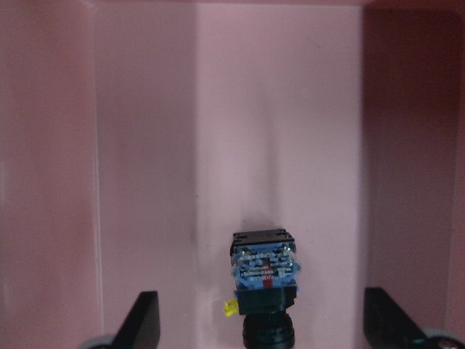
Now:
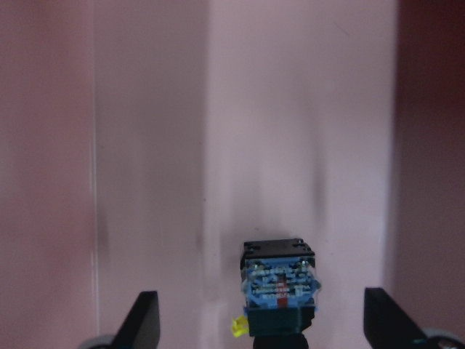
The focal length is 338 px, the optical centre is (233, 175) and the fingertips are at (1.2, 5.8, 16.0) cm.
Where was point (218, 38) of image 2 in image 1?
[205, 49]
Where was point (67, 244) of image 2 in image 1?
[75, 237]
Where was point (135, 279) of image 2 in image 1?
[136, 270]
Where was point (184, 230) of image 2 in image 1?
[179, 225]
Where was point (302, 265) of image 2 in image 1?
[284, 250]
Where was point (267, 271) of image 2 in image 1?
[253, 256]
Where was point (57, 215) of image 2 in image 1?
[67, 210]
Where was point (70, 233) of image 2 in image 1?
[77, 227]
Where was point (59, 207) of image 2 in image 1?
[69, 203]
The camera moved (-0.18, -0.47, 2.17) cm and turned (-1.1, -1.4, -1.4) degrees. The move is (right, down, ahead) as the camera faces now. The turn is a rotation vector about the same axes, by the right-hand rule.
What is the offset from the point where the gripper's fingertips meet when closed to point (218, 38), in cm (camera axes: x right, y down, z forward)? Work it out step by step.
Match in image 1: (205, 49)
Lens distortion: small
With the camera's turn undone = (205, 49) rotated by (1.1, 1.4, 1.4) degrees = (216, 41)
Disparity in y = 41 − 38 = 3 px, too small to triangulate
Depth ≈ 17.2 cm
Right of the camera = (x − centre x) × depth / focal length = (218 − 233) × 17.2 / 338 = -0.8 cm
Down from the camera = (y − centre y) × depth / focal length = (38 − 175) × 17.2 / 338 = -7.0 cm
Offset = (right, down, depth) − fingertips = (-0.8, -7.0, 17.2) − (1.2, 5.8, 16.0) = (-2.0, -12.8, 1.2) cm
Between the fingers? no
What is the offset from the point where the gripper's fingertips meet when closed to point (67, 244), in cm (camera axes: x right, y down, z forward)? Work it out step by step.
Match in image 1: (75, 237)
Lens distortion: small
With the camera's turn undone = (75, 237) rotated by (1.1, 1.4, 1.4) degrees = (84, 226)
Disparity in y = 226 − 244 = -18 px
Pixels from centre = 226 − 175 = 51 px
Depth = (focal length × move down − pixels from centre × move ahead) / disparity = (338 × (-0.47) − 51 × 2.17) / (-18) = (-158.86 − 110.67) / (-18) = -269.53 / (-18) = 15.0 cm
Right of the camera = (x − centre x) × depth / focal length = (67 − 233) × 15.0 / 338 = -7.4 cm
Down from the camera = (y − centre y) × depth / focal length = (244 − 175) × 15.0 / 338 = 3.1 cm
Offset = (right, down, depth) − fingertips = (-7.4, 3.1, 15.0) − (1.2, 5.8, 16.0) = (-8.6, -2.7, -1.0) cm
Between the fingers? no
